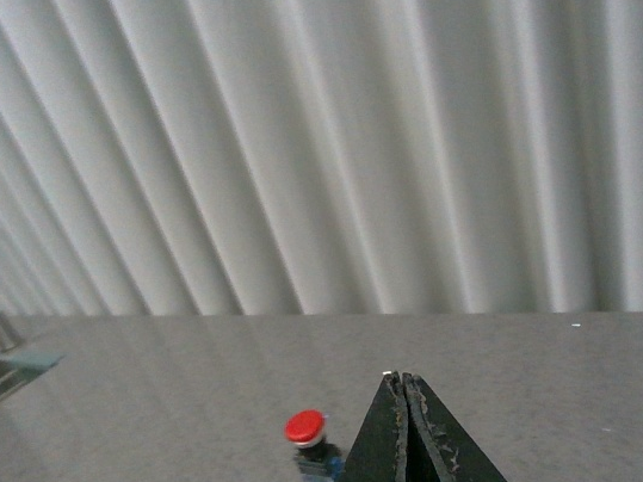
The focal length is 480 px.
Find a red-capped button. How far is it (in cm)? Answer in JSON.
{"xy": [304, 425], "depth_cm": 41.5}
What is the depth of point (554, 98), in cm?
49.1
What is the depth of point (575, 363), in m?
0.49
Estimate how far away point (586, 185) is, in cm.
53.2
